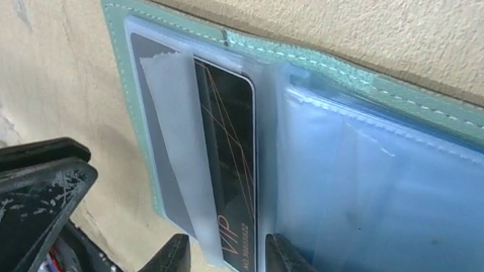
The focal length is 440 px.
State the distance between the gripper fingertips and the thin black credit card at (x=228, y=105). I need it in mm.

The gap is 48 millimetres.

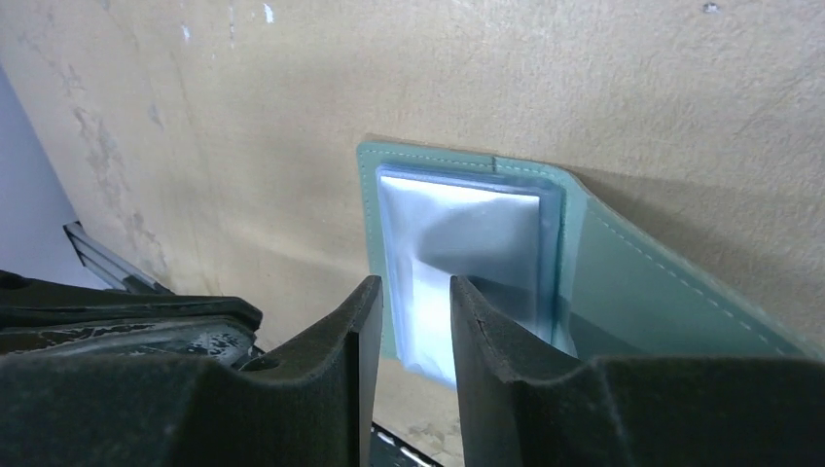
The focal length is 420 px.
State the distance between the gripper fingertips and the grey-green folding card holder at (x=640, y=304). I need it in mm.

The gap is 71 millimetres.

